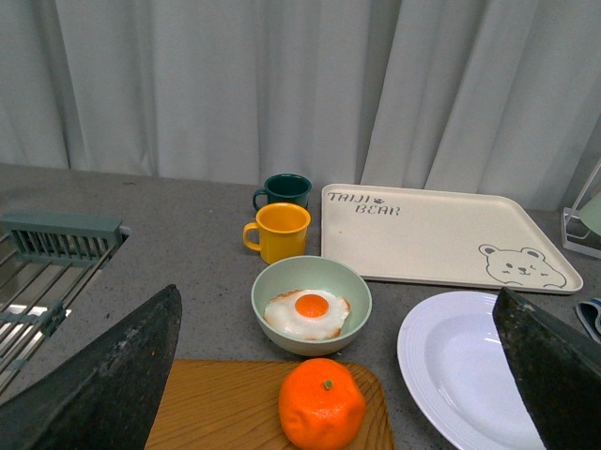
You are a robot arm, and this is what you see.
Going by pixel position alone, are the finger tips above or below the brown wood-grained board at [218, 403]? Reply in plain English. The finger tips appear above the brown wood-grained board at [218, 403] in the photo.
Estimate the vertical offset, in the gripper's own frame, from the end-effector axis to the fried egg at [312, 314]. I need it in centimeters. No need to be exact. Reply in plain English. In the end effector's frame, the vertical correction needed to align with the fried egg at [312, 314] is 23 centimeters down.
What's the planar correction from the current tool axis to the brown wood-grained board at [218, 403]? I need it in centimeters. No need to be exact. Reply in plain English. The in-plane displacement from the gripper axis to the brown wood-grained board at [218, 403] amounts to 9 centimeters left and 25 centimeters down.
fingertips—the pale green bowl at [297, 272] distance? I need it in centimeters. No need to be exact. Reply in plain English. The pale green bowl at [297, 272] is located 37 centimeters from the end effector's fingertips.
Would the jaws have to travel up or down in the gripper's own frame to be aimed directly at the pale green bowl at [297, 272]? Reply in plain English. In the gripper's frame, the vertical direction toward the pale green bowl at [297, 272] is down.
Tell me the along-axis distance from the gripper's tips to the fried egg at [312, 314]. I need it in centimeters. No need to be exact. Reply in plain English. Along the gripper's pointing direction, the fried egg at [312, 314] lies ahead of the fingertips by 25 centimeters.
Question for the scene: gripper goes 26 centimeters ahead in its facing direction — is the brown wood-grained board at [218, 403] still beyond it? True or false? false
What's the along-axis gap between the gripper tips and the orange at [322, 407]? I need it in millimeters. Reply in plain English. Along the gripper's pointing direction, the orange at [322, 407] lies ahead of the fingertips by 108 millimeters.
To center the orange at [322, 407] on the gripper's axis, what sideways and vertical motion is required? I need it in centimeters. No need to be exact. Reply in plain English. To line the gripper up with the orange at [322, 407] in its own frame, it should move 1 centimeter right and 20 centimeters down.
